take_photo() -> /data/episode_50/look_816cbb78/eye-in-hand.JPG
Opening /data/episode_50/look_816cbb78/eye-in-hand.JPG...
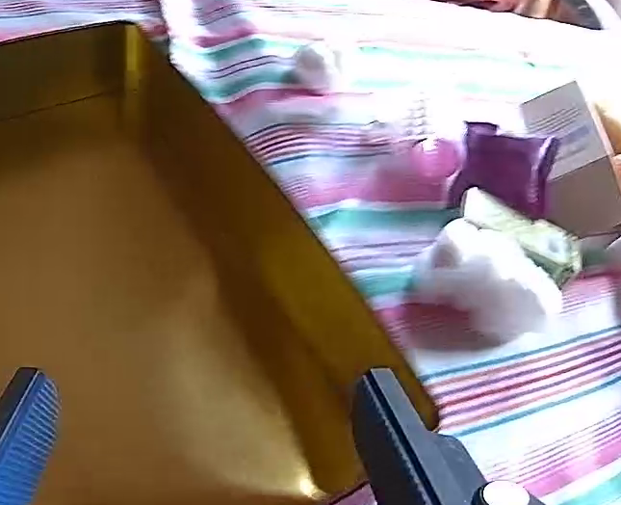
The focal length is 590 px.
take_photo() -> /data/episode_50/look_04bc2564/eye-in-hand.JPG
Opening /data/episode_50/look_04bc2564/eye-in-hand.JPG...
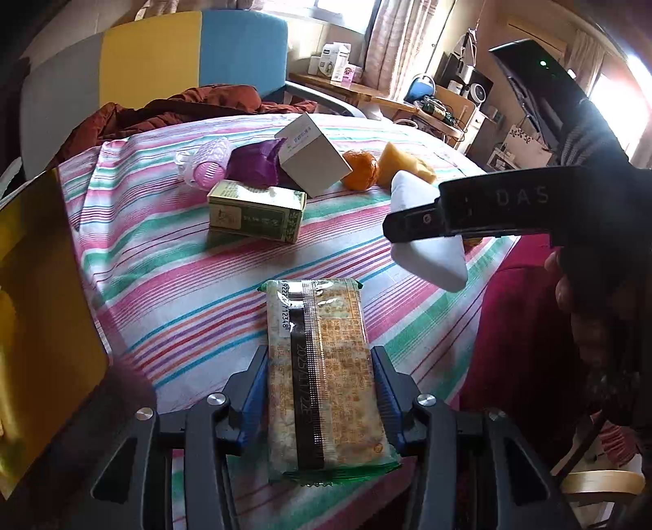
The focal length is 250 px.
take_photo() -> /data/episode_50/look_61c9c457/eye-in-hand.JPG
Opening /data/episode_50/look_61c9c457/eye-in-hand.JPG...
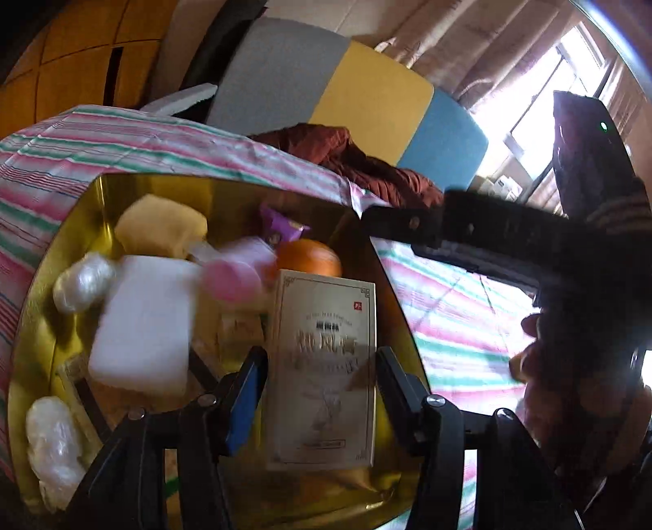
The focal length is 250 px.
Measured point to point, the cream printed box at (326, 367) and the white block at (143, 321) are 10.2 centimetres apart.
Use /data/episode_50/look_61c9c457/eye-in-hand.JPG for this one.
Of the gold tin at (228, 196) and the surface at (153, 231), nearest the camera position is the surface at (153, 231).
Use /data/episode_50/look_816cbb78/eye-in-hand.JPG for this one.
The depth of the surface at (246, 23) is 43.1 centimetres.
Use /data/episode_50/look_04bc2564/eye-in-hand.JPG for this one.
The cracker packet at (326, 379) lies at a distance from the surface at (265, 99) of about 107.0 centimetres.
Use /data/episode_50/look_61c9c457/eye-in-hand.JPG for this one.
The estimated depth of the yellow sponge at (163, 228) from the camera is 16.5 centimetres.
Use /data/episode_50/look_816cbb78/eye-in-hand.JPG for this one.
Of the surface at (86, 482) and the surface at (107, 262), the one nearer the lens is the surface at (86, 482).
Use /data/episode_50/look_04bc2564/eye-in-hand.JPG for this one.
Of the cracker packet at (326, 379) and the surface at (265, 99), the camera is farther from the surface at (265, 99).
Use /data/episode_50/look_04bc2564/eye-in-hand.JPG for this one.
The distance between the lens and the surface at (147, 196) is 18.7 centimetres.
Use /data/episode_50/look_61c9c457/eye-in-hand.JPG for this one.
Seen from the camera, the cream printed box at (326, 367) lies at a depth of 10.4 centimetres.
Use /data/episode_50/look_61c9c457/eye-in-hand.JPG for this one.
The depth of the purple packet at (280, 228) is 21.9 centimetres.
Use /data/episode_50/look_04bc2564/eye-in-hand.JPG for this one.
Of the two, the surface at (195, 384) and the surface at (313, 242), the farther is the surface at (313, 242).
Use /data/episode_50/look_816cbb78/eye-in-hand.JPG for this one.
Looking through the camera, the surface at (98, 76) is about 31.6 centimetres away.
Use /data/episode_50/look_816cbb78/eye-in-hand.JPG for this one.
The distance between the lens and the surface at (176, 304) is 25.4 centimetres.
